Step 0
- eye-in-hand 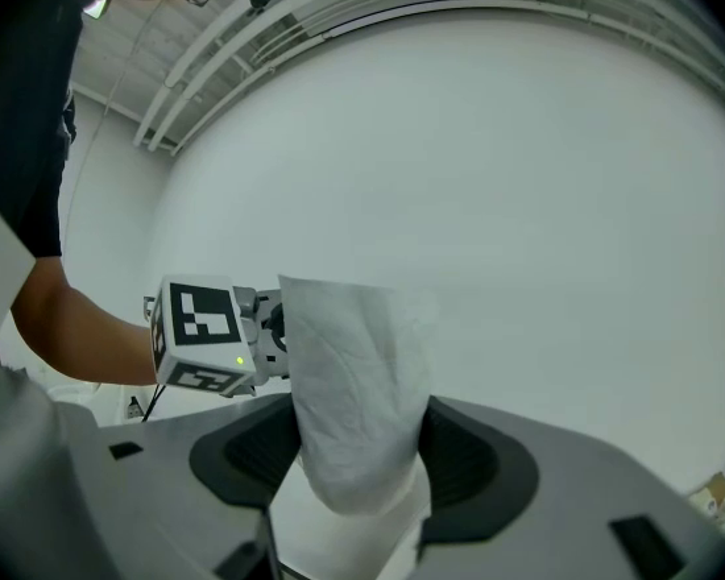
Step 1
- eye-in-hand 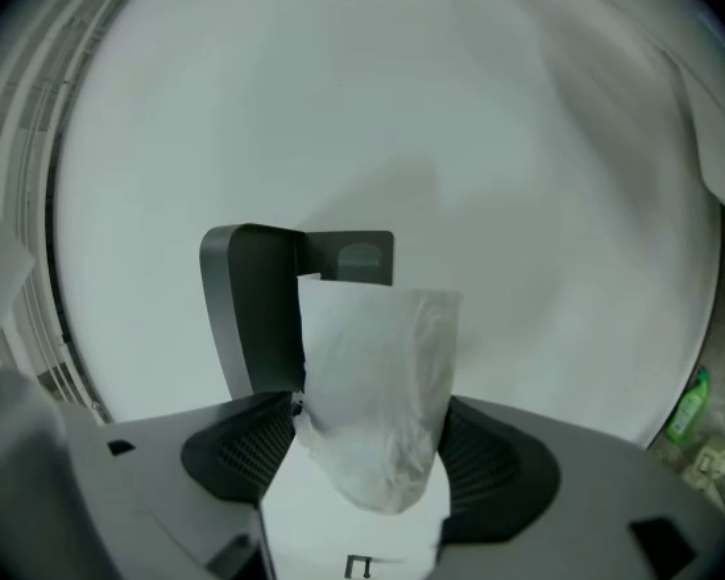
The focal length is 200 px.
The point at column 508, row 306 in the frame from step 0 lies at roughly 0.279 m from the camera.
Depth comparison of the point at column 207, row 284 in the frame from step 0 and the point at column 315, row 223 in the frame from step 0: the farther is the point at column 315, row 223 in the frame from step 0.
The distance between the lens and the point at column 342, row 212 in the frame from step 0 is 0.442 m.
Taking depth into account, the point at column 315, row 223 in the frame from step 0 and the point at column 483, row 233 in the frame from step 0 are 0.365 m apart.
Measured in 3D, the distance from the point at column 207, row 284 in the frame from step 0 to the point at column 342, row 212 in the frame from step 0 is 0.352 m.
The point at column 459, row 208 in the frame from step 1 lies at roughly 0.150 m from the camera.
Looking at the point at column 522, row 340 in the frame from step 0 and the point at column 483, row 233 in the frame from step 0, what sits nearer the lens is the point at column 522, row 340 in the frame from step 0.
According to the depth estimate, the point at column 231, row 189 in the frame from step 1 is 0.175 m from the camera.
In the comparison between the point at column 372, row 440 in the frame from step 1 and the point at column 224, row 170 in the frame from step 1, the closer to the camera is the point at column 372, row 440 in the frame from step 1.
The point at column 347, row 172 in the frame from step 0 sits 0.460 m from the camera.
